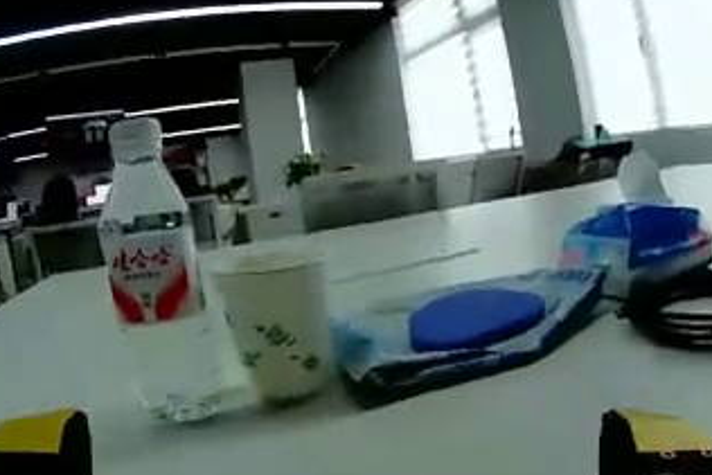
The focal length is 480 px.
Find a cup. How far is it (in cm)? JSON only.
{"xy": [271, 291], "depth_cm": 25.9}
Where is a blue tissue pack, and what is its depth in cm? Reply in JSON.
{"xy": [426, 341], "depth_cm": 31.0}
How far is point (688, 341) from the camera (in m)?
0.234
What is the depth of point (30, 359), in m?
0.372
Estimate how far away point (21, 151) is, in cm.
450.2
